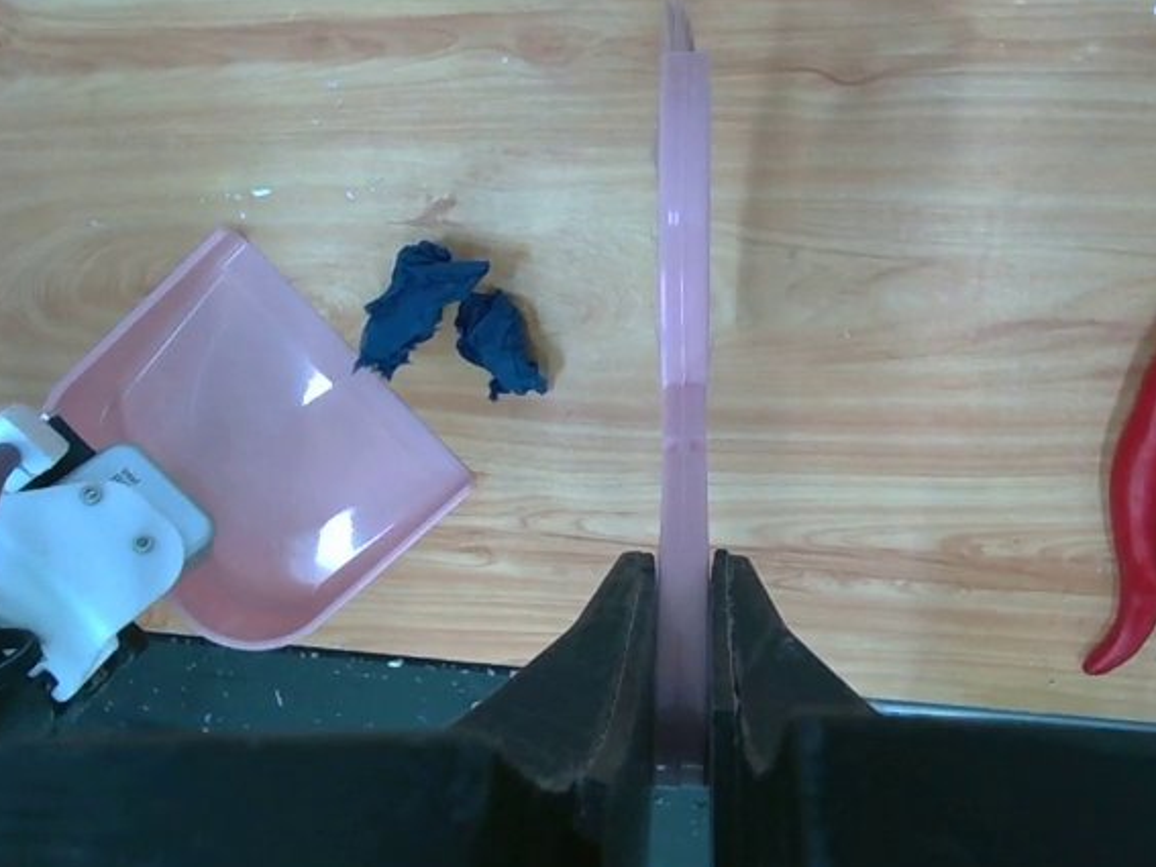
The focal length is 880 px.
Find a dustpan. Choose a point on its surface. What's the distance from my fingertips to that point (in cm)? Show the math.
Where the fingertips would meet: at (643, 572), depth ≈ 14.9 cm
Dustpan: at (221, 384), depth ≈ 38.2 cm
Forward = object depth - fingertip depth = 38.2 - 14.9 = 23.3 cm
Right of the fingertips ≈ -19.4 cm
Down from the fingertips ≈ -5.4 cm
Straight-line distance = √(forward² + right² + down²) = √(23.3² + (-19.4)² + (-5.4)²) = 30.8 cm
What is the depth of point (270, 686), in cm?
43.5
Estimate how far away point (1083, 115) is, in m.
0.291
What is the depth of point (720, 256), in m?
0.327
